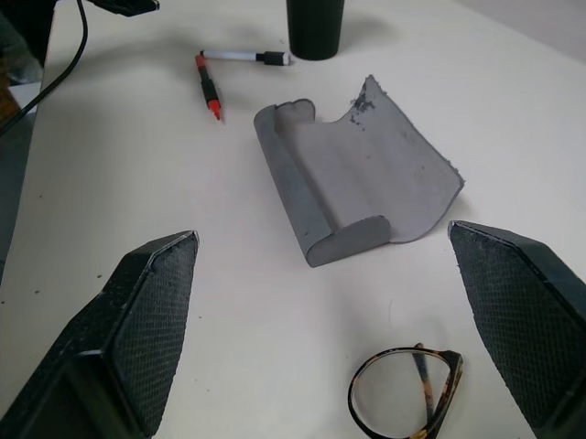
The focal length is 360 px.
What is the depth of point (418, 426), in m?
0.166
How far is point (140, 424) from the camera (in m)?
0.064
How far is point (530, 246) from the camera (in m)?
0.074
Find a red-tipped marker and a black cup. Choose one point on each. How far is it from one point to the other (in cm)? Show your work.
Red-tipped marker: at (211, 95), depth ≈ 35.3 cm
Black cup: at (314, 20), depth ≈ 38.2 cm
Difference in the image plane ≈ 13.7 cm
Depth difference = 38.2 − 35.3 = 2.9 cm
Total distance = √(difference in the image plane² + depth difference²) = √(13.7² + 2.9²) = 14.0 cm
